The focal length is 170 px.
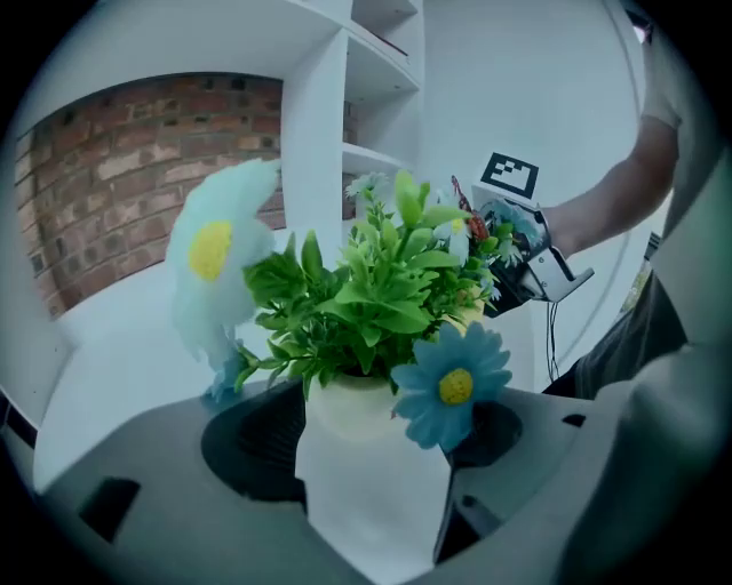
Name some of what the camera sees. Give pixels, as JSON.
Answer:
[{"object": "pale blurred daisy", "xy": [217, 263]}, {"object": "small white rounded flower pot", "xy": [353, 407]}, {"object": "red brick wall", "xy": [126, 183]}]

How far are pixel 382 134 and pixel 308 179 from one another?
322mm

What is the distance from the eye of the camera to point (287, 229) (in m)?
0.45

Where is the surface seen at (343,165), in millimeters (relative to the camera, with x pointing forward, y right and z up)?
(365, -58, 310)

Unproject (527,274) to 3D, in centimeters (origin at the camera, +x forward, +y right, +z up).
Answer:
(13.1, 15.4, 1.6)

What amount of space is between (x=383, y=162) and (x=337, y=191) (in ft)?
0.48

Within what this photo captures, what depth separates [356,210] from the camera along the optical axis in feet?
2.02

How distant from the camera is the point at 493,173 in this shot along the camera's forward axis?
12.5 cm

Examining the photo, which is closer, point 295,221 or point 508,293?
point 508,293

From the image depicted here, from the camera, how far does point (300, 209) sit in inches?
14.53

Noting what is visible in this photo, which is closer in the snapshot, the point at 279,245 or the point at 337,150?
the point at 337,150

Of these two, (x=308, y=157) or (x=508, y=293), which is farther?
(x=308, y=157)

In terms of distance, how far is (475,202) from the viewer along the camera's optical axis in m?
0.16

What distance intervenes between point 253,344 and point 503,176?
1.139 feet

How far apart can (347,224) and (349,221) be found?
2.3cm

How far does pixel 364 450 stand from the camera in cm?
11.5

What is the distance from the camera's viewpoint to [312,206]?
0.33m

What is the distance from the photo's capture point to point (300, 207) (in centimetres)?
36.5
